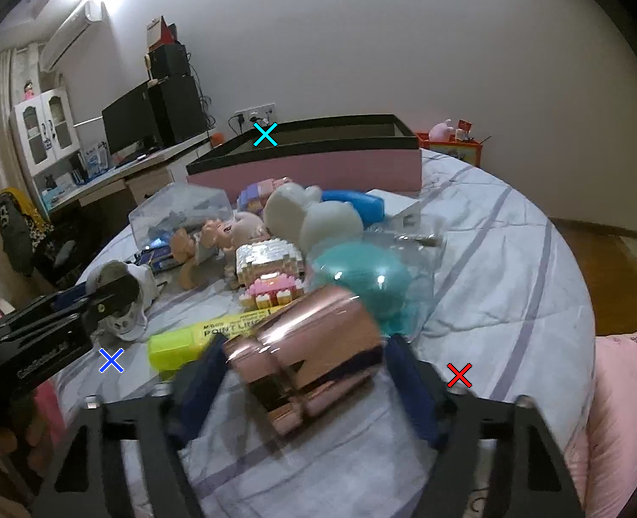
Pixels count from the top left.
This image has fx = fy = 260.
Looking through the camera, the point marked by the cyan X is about 0.462m away.
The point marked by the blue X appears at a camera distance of 0.124m.
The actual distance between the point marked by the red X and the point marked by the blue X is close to 0.202m.
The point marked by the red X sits 0.097m from the camera.
